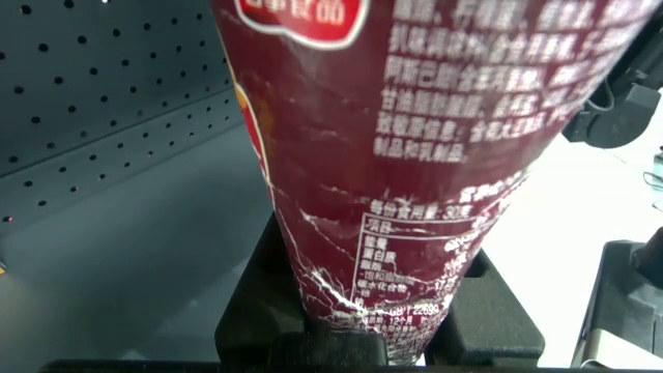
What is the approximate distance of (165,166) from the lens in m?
0.361

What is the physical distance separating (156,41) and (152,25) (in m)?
0.014

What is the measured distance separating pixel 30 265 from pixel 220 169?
0.178 metres

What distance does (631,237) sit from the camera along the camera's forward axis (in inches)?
22.00

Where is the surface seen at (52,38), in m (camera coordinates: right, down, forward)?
(-0.193, -0.105, 0.232)

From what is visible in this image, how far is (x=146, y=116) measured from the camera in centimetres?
32.0

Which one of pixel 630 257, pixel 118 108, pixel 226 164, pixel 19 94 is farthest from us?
pixel 630 257

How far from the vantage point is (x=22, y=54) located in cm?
22.4

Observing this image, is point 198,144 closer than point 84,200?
No

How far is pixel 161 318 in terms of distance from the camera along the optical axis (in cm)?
25.5

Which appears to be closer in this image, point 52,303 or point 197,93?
point 52,303

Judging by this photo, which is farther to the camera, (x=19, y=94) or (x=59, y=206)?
(x=59, y=206)

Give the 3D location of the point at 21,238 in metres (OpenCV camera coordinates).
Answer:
(-0.256, 0.039, 0.277)

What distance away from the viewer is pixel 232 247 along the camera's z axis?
12.23 inches

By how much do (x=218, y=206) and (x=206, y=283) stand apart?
8.5 centimetres

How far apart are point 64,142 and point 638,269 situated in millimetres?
700

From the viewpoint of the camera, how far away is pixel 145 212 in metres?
0.317

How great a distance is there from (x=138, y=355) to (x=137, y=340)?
0.039 ft

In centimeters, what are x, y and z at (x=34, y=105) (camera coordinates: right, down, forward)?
(-21.7, -6.3, 24.5)

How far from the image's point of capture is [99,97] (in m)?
0.278

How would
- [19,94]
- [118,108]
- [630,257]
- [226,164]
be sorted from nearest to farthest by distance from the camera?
1. [19,94]
2. [118,108]
3. [226,164]
4. [630,257]

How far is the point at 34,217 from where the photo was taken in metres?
0.286

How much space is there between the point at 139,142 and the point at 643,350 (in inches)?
23.89
